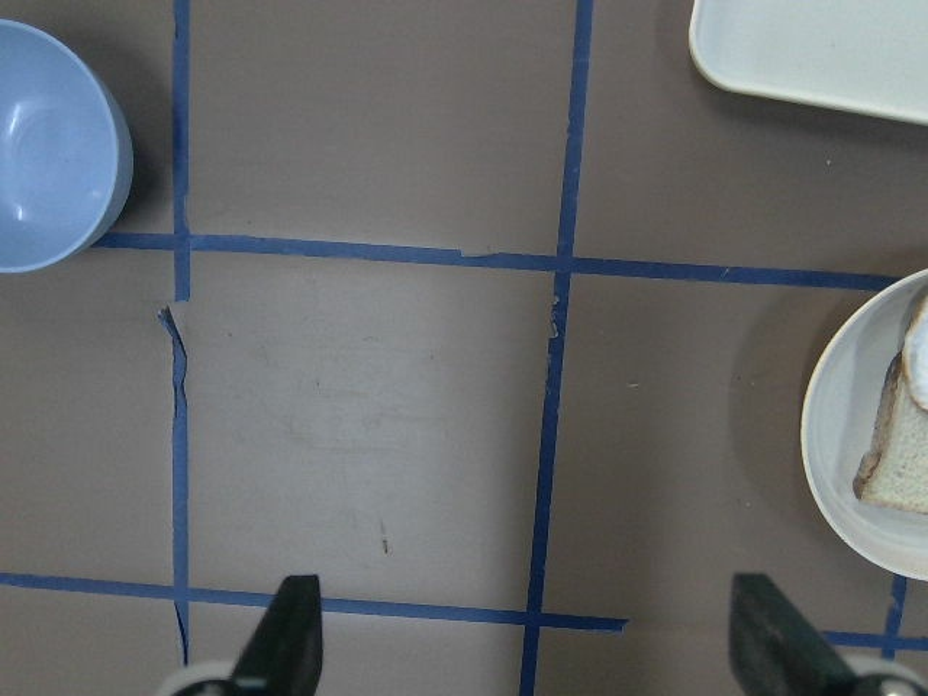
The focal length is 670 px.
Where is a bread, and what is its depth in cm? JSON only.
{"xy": [891, 479], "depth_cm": 41.5}
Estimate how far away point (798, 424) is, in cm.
43.0
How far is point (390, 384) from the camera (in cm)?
43.3
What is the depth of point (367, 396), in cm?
43.5
